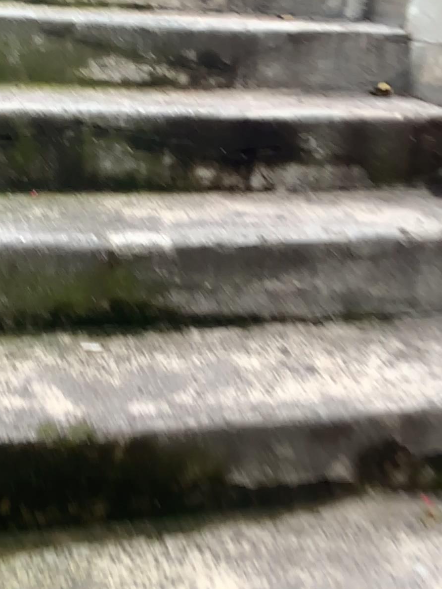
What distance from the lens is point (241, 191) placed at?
161 cm

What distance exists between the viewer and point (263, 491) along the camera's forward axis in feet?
3.97

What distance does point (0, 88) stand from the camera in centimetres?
162

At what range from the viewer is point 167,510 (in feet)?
3.84

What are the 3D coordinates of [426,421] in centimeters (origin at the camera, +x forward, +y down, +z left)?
(124, 19, -31)

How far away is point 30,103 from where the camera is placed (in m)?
1.56

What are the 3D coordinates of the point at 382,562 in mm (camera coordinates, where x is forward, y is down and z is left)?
(1141, 371, -223)

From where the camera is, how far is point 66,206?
1.42 meters

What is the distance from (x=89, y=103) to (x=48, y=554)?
3.02 feet

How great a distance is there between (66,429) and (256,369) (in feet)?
1.14

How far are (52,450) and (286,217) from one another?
0.64m

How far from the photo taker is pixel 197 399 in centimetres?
118

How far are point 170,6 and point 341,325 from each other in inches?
40.7

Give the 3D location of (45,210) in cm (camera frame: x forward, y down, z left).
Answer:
(140, -15, 32)

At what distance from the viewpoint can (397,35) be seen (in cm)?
196

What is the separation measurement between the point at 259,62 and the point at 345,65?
0.75ft

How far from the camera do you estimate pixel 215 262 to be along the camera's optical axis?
138 cm

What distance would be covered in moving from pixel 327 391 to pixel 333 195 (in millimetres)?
531
